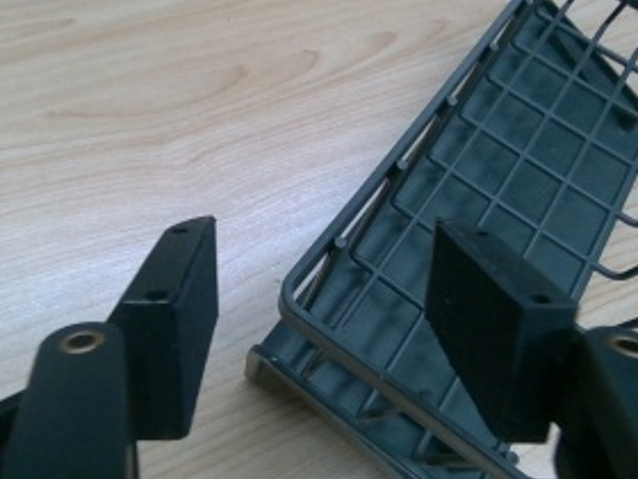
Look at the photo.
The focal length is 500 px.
Q: Find the distance between the spot at pixel (422, 197) and the camera. (Unit: cm) Just the number.
A: 23.9
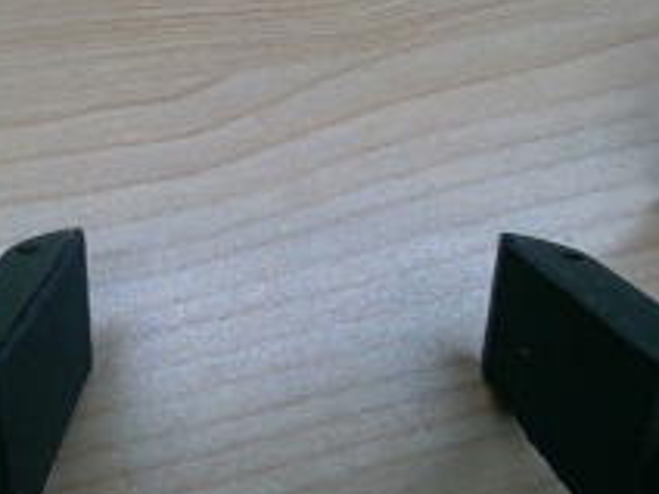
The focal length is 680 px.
Q: Find the distance between the spot at pixel (545, 436) and the camera. (Unit: cm) Just the number.
A: 8.4
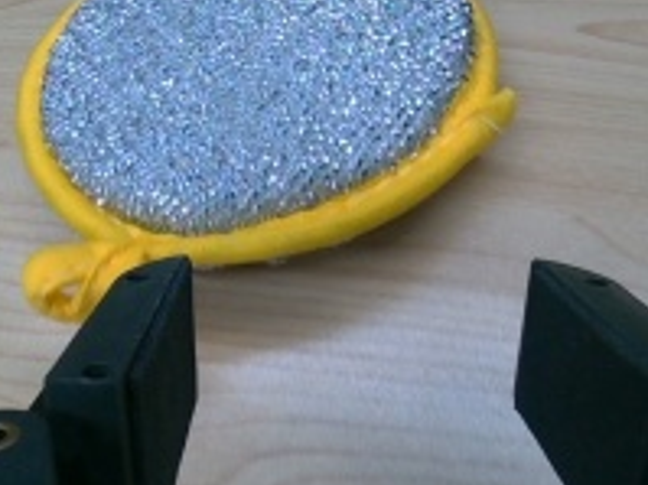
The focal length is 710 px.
Q: Find the distance between the spot at pixel (405, 262) and the camera. (Unit: cm) Just the number.
A: 16.8
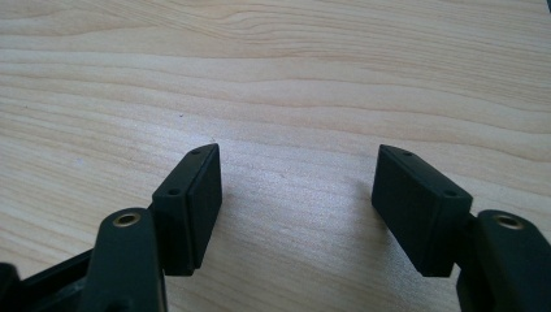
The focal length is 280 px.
Q: Find the distance between the spot at pixel (64, 157) and the camera. (Unit: cm) Just the number.
A: 11.9
